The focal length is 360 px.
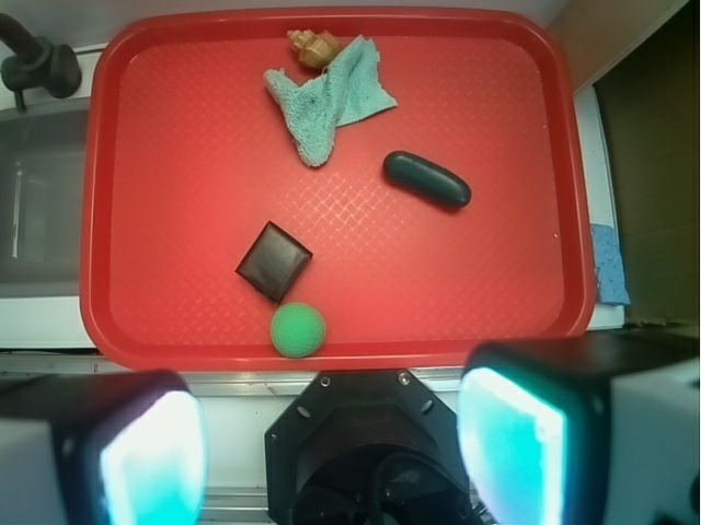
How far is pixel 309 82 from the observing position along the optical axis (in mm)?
292

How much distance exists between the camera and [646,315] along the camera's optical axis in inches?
11.48

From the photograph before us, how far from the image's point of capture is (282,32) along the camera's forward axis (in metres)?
0.312

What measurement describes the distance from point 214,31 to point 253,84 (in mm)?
62

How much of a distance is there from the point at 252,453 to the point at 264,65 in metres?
0.328

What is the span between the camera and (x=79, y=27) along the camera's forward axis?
30.4cm

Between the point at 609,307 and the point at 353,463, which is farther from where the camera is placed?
the point at 609,307

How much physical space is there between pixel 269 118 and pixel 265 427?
25.7 cm

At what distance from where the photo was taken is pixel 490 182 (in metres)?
0.314

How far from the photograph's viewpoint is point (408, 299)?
299mm

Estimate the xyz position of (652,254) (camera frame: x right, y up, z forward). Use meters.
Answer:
(0.271, 0.012, 0.284)

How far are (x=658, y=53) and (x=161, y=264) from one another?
0.442m

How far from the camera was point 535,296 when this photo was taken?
1.005ft

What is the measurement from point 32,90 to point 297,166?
0.266 m

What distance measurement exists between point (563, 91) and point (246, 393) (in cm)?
38.0

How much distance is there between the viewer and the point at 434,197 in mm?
300

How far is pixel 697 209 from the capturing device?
0.241m

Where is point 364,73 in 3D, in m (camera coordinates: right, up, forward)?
(0.027, 0.165, 0.301)

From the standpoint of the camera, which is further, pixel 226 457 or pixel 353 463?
pixel 226 457

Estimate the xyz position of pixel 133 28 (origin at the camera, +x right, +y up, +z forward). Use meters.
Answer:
(-0.178, 0.214, 0.301)
